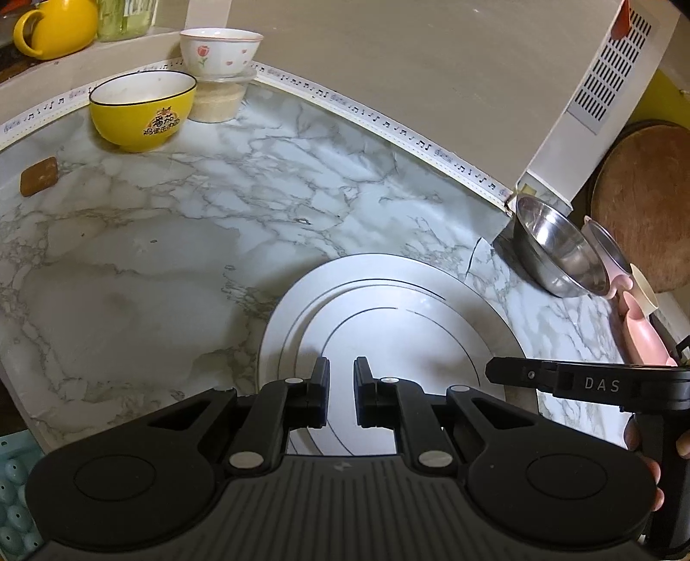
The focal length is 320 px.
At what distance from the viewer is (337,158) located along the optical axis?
15.72 inches

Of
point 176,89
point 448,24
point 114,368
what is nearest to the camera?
point 114,368

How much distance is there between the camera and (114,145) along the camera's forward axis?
0.967 ft

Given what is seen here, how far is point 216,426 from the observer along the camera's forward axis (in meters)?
0.073

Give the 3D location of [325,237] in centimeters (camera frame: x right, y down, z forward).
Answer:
(-1.5, -4.7, 29.6)

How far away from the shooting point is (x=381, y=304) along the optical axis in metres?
0.237

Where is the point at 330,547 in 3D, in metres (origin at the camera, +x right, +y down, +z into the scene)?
(-0.002, 0.040, 0.038)

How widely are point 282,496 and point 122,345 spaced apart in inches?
7.30

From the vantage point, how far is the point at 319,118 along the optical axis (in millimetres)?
386

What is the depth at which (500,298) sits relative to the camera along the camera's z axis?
1.064 ft

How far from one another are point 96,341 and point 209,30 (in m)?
0.422

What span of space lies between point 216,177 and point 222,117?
141 mm

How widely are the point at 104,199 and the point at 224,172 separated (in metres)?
0.133

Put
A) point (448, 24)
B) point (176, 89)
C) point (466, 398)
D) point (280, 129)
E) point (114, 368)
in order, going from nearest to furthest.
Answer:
point (466, 398), point (114, 368), point (448, 24), point (176, 89), point (280, 129)

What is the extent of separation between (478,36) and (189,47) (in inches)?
13.13

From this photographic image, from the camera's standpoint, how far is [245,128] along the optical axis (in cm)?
39.0

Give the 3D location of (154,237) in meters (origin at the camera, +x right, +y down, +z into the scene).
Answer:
(-0.158, -0.043, 0.237)

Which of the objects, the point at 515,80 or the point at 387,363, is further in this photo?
the point at 515,80

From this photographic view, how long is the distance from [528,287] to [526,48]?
0.286 m

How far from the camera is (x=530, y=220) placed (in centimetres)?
41.2

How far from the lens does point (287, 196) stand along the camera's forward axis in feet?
1.044

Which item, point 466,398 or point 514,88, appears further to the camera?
point 514,88

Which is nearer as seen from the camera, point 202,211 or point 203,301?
point 203,301
